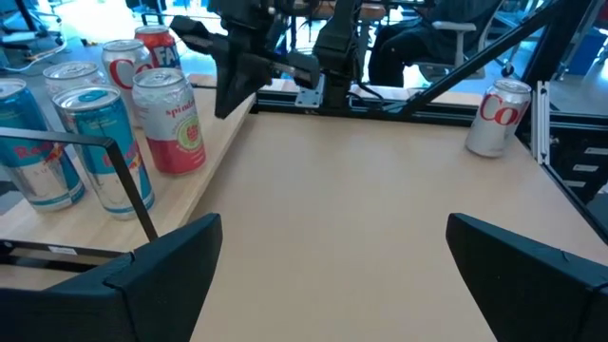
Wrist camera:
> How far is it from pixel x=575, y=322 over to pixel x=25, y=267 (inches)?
About 18.6 in
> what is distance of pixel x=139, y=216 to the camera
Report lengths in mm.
About 266 mm
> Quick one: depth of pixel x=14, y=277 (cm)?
About 33.3 cm
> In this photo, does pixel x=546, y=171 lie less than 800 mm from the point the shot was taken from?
Yes
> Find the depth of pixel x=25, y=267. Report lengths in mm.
About 343 mm
